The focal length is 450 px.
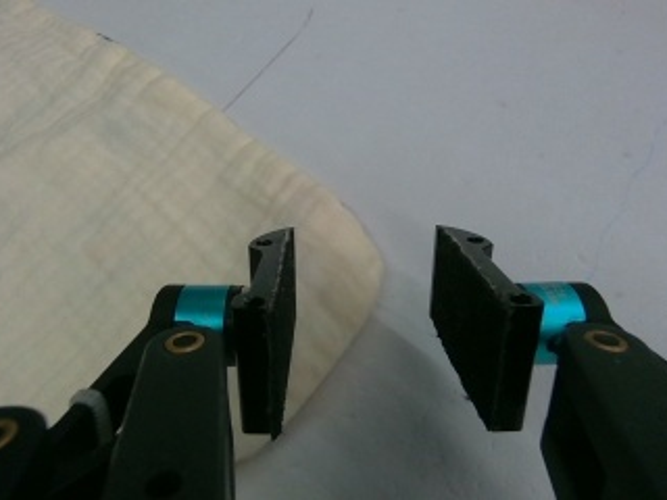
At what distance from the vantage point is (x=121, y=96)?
0.173 meters

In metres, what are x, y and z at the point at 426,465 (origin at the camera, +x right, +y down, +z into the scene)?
(0.021, 0.049, 0.104)

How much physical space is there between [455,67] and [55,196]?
148mm

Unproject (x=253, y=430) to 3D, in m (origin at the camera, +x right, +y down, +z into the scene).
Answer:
(-0.014, 0.031, 0.076)

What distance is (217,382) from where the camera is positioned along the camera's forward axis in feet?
0.194

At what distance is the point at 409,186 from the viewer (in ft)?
0.460

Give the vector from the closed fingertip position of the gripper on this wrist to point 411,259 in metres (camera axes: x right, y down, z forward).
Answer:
(0.017, -0.006, 0.016)

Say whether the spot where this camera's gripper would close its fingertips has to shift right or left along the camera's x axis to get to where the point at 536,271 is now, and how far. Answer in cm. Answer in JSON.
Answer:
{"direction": "right", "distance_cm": 4.9}

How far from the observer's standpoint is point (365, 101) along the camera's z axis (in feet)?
0.523

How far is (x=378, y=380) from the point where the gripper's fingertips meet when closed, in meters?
0.025

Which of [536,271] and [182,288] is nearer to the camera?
[182,288]

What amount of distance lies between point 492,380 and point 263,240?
5.3 cm

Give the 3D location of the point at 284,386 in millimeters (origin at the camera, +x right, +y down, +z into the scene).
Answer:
(-9, 26, 84)

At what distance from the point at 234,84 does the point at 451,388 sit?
132mm

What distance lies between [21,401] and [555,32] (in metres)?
0.209

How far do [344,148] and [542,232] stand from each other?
2.58 inches

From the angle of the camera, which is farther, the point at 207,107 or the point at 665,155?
the point at 207,107

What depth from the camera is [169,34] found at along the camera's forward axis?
0.191 m

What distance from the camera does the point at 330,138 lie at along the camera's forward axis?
6.02 inches

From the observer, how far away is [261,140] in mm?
156

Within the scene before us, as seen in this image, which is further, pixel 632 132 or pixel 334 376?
pixel 632 132

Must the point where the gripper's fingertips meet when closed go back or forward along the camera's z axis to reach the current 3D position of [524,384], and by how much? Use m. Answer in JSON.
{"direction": "back", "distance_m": 0.040}

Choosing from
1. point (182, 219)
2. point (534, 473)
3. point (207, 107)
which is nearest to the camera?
point (534, 473)

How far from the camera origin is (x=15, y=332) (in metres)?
0.131

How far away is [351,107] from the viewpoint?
159 millimetres

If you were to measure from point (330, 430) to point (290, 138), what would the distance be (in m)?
0.095

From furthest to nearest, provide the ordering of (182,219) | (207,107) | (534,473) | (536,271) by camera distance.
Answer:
(207,107)
(182,219)
(536,271)
(534,473)
